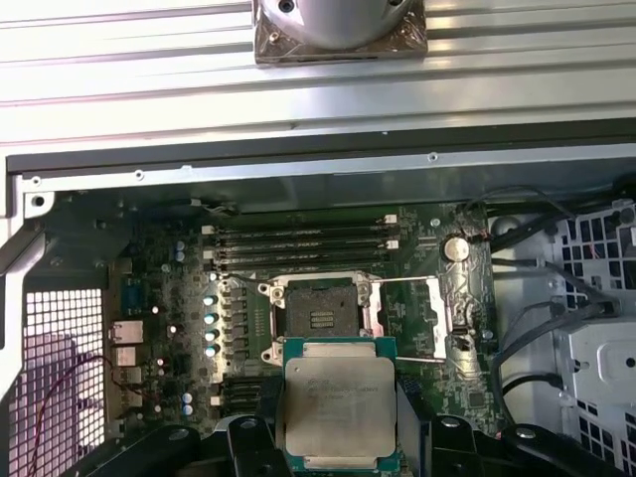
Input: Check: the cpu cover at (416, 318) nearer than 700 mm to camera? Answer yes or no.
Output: Yes.
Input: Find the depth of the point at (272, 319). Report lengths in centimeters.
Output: 31.9 cm.
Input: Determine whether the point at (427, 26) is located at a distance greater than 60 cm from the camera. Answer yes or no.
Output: No.
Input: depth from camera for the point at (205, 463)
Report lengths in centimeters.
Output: 9.5 cm.
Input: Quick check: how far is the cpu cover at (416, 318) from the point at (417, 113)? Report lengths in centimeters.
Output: 18.2 cm.
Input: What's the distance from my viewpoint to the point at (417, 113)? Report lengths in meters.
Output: 0.355 m.
